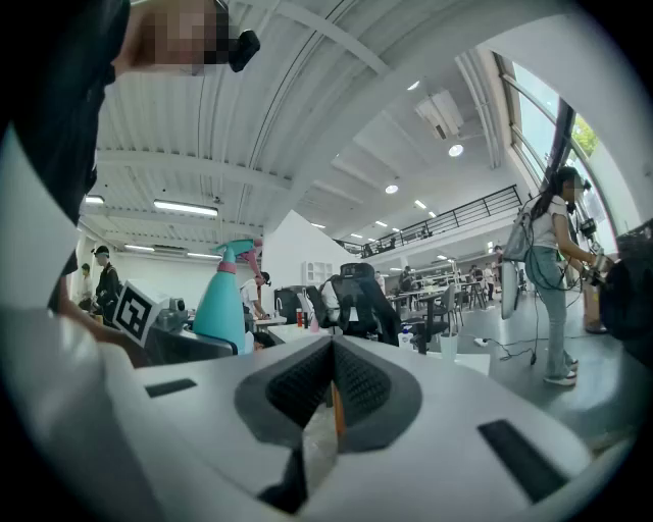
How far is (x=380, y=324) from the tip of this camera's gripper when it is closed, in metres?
1.372

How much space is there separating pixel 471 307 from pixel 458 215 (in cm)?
346.2

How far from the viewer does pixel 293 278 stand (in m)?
4.077

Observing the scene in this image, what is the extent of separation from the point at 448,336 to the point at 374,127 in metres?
5.475

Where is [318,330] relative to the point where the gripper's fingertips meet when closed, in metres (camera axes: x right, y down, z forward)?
(-0.126, 0.639, 1.320)

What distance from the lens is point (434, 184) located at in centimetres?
546.3

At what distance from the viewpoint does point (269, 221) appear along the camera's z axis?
3.116m

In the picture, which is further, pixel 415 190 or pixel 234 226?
pixel 415 190

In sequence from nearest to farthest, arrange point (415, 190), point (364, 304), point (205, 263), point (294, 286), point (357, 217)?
point (364, 304) → point (294, 286) → point (205, 263) → point (415, 190) → point (357, 217)

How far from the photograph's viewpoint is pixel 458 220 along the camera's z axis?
4.957m

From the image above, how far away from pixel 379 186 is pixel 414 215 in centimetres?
260.3

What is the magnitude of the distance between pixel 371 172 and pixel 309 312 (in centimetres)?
578.4

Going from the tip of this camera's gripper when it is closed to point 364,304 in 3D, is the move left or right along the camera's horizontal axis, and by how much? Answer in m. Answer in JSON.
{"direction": "right", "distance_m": 0.368}

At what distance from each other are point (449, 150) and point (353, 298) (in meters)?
5.784

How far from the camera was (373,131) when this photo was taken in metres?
3.865

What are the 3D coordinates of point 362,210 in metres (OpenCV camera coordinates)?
(1.545, -2.547, 7.601)

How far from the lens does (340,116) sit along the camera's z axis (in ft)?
3.976

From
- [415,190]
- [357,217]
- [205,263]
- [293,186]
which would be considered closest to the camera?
[293,186]

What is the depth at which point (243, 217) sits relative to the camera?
315.4cm

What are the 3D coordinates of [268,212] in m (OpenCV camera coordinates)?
(-1.367, -1.027, 3.098)

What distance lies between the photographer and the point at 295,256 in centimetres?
427.2

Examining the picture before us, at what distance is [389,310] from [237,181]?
8.957 feet

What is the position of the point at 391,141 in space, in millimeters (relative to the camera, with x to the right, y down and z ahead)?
(1956, -3973, 4206)

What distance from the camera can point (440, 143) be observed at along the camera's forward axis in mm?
3918

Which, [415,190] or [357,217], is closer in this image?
[415,190]

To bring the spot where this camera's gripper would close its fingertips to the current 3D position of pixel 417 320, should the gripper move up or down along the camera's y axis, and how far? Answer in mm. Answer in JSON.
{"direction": "down", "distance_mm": 601}

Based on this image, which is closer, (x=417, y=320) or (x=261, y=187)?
(x=417, y=320)
